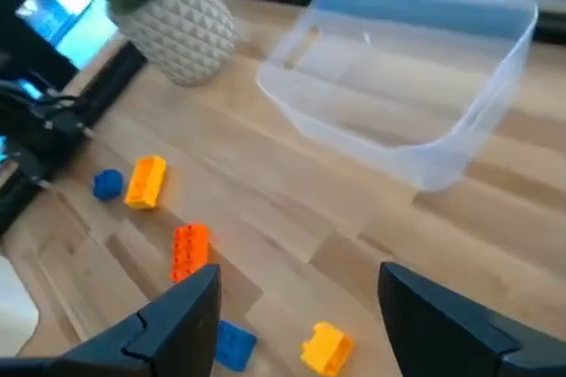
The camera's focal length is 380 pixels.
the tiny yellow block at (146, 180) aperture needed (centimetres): 4
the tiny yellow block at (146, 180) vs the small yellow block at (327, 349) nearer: small yellow block
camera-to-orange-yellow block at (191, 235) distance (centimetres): 40
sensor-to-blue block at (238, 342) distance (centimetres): 32
